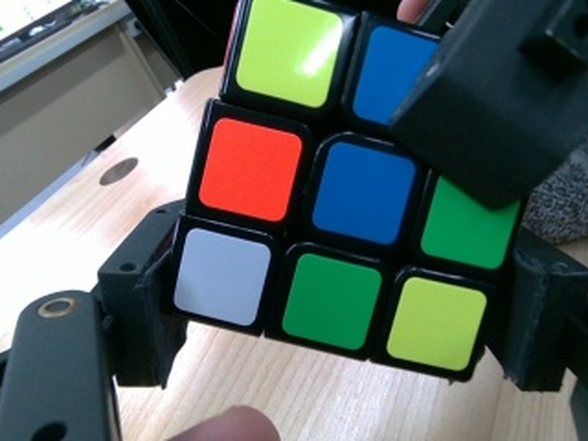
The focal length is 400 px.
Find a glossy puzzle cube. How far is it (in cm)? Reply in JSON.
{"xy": [339, 252], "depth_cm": 7.9}
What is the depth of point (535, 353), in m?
0.074
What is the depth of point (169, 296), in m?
0.082
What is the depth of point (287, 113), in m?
0.078
